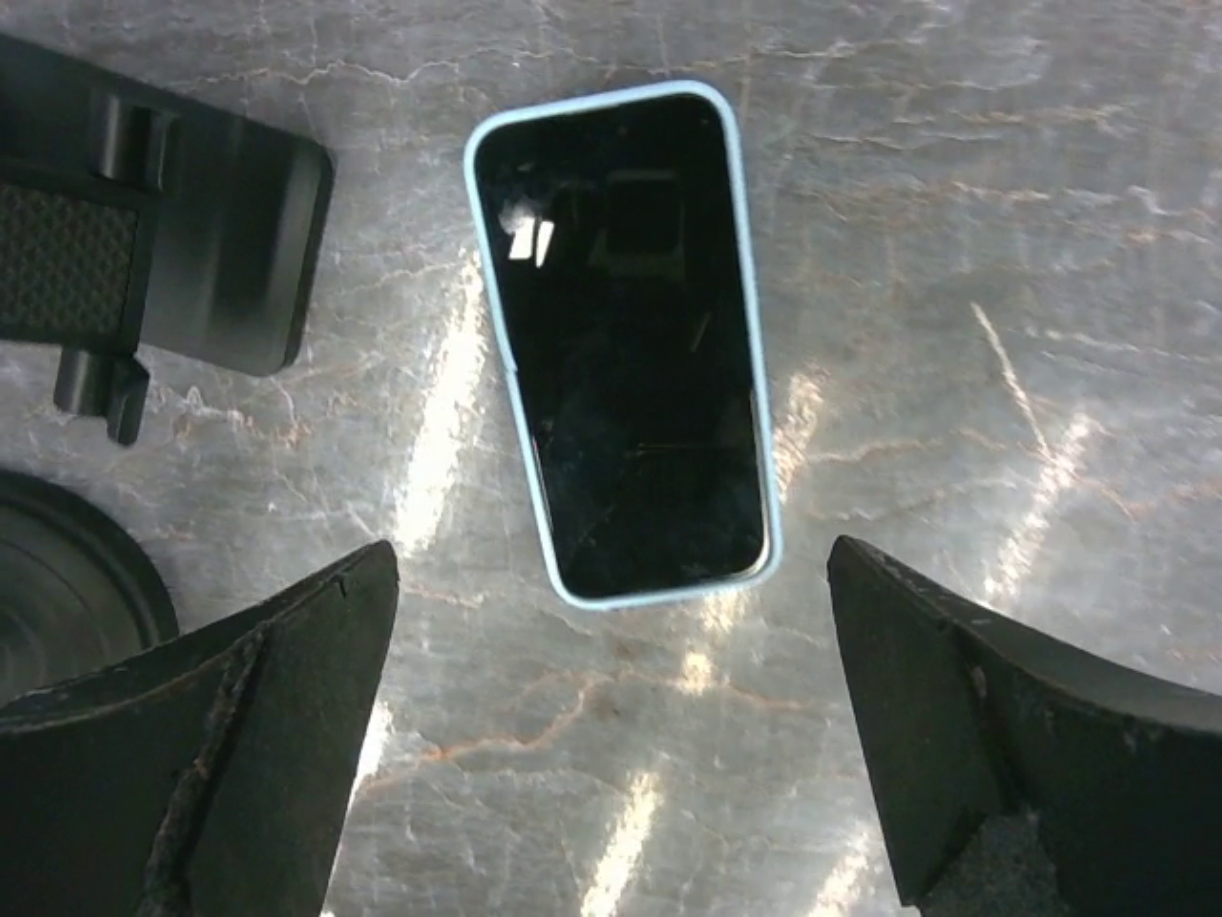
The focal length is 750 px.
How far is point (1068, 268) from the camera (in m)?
0.23
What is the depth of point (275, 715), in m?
0.10
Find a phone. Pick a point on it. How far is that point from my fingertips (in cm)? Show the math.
Where the fingertips would meet: at (613, 554), depth ≈ 14.9 cm
Phone: at (608, 199), depth ≈ 20.5 cm
Ahead = object depth − fingertip depth = 20.5 − 14.9 = 5.6 cm
Right of the fingertips ≈ -0.2 cm
Down from the fingertips ≈ -9.0 cm
Total distance = √(ahead² + right² + down²) = √(5.6² + (-0.2)² + (-9.0)²) = 10.6 cm
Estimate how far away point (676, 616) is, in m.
0.26
